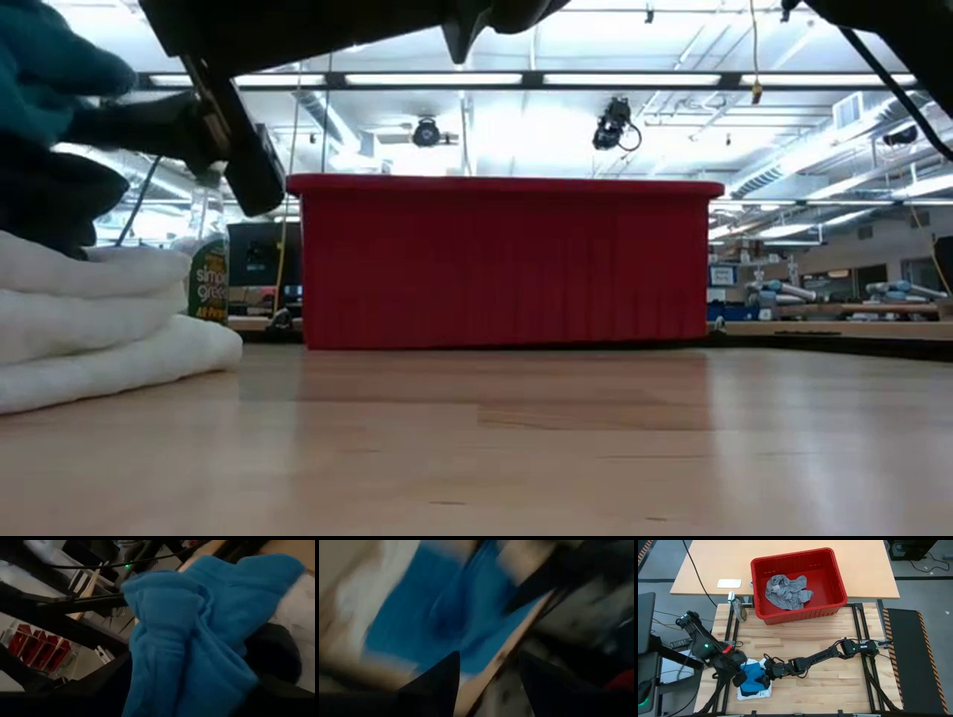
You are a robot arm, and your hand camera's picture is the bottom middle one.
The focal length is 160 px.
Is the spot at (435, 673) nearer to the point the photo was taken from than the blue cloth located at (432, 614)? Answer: yes
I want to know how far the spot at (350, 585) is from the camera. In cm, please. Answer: about 23.5 cm
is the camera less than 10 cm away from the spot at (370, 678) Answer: no
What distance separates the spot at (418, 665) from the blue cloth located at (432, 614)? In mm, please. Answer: about 99 mm
